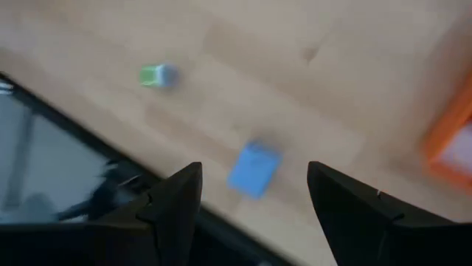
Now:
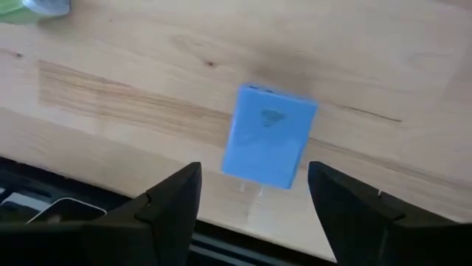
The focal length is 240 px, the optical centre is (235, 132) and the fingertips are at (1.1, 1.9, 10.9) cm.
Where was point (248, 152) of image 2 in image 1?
[241, 175]
